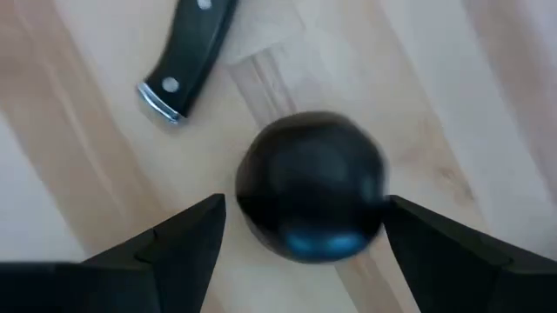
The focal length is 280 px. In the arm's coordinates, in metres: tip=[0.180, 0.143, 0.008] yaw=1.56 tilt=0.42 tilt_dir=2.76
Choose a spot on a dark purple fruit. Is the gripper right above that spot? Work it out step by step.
Dark purple fruit: at (311, 184)
Going straight down, the gripper lands at: (307, 205)
Error right in the image ~ -0.004 m
Error up in the image ~ 0.009 m
Image right, in the arm's axes = (cos(yaw), sin(yaw)) = (cos(1.56), sin(1.56)) = (0.011, 1.000)
Image up, in the arm's axes = (-sin(yaw), cos(yaw)) = (-1.000, 0.011)
Move = error right * image right + error up * image up = -0.004 * (0.011, 1.000) + 0.009 * (-1.000, 0.011) = (-0.009, -0.004) m
Goal = tip + move = (0.180, 0.143) + (-0.009, -0.004) = (0.171, 0.139) m
Length of the move = sqrt((-0.009)**2 + (-0.004)**2) = 0.010 m
Lined up (within 0.02 m)? 0.010 < 0.02, so yes
